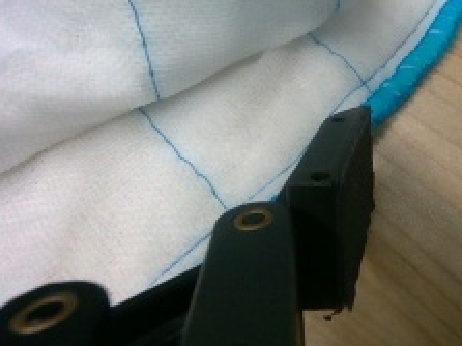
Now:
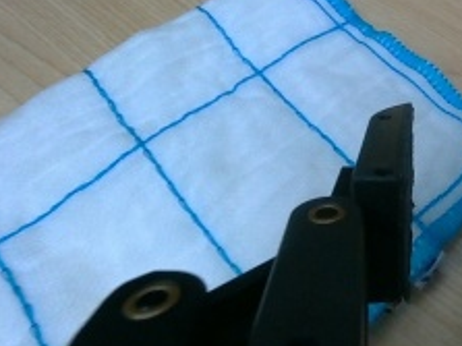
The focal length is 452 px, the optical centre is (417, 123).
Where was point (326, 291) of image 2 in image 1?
on the gripper
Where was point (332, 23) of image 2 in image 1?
out of view
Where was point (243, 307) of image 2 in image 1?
on the gripper
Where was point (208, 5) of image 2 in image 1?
out of view
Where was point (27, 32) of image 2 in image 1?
out of view
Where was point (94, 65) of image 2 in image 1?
out of view
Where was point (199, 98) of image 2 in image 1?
out of view
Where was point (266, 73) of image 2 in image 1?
out of view
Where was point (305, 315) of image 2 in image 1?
on the gripper
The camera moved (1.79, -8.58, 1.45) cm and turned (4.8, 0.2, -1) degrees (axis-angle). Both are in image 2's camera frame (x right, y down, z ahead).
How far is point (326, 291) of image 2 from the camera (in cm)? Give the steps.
Match in image 1: it moves with the camera, so can't triangulate
Depth by eye ~ 5.5 cm
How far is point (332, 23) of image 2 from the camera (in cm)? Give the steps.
Match in image 1: out of view, so can't triangulate
Depth by eye ~ 19.1 cm
